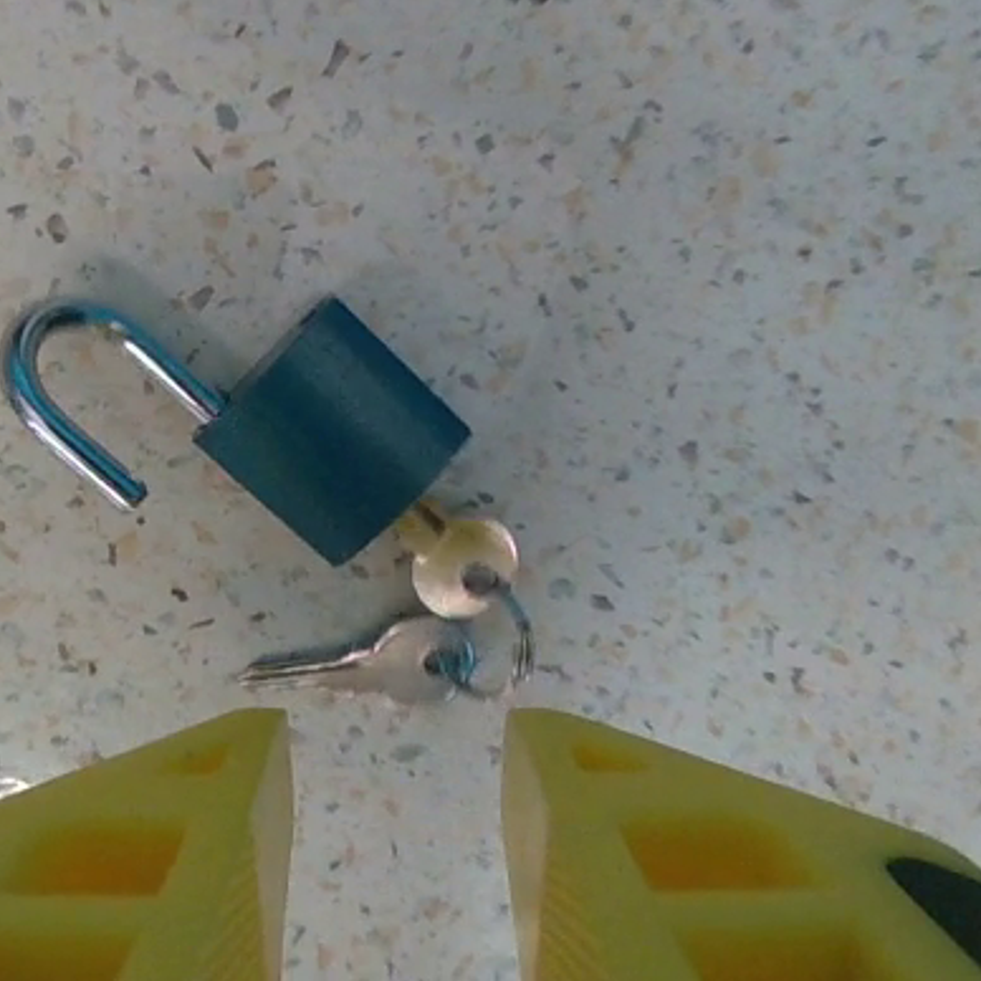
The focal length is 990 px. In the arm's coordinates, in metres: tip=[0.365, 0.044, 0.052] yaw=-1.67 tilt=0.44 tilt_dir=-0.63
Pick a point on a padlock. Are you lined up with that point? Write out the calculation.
Padlock: pixel (332, 431)
Spot straight below the gripper: (326, 624)
Error right in the image ≈ -0.002 m
Error up in the image ≈ 0.028 m
Image right, in the arm's axes = (cos(yaw), sin(yaw)) = (cos(-1.67), sin(-1.67)) = (-0.099, -0.995)
Image up, in the arm's axes = (-sin(yaw), cos(yaw)) = (0.995, -0.099)
Move = error right × image right + error up × image up = -0.002 × (-0.099, -0.995) + 0.028 × (0.995, -0.099) = (0.028, -0.001) m
Target = tip + move = (0.365, 0.044) + (0.028, -0.001) = (0.393, 0.043) m
Distance to move = √(0.028² + (-0.001)²) = 0.028 m
Lined up (within 0.02 m)? 0.028 ≥ 0.02, so no
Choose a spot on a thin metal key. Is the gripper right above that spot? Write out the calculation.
Thin metal key: pixel (415, 656)
Spot straight below the gripper: (326, 624)
Error right in the image ≈ 0.012 m
Error up in the image ≈ -0.005 m
Image right, in the arm's axes = (cos(yaw), sin(yaw)) = (cos(-1.67), sin(-1.67)) = (-0.099, -0.995)
Image up, in the arm's axes = (-sin(yaw), cos(yaw)) = (0.995, -0.099)
Move = error right × image right + error up × image up = 0.012 × (-0.099, -0.995) + (-0.005) × (0.995, -0.099) = (-0.006, -0.011) m
Target = tip + move = (0.365, 0.044) + (-0.006, -0.011) = (0.359, 0.033) m
Distance to move = √((-0.006)² + (-0.011)²) = 0.013 m
Lined up (within 0.02 m)? 0.013 < 0.02, so yes
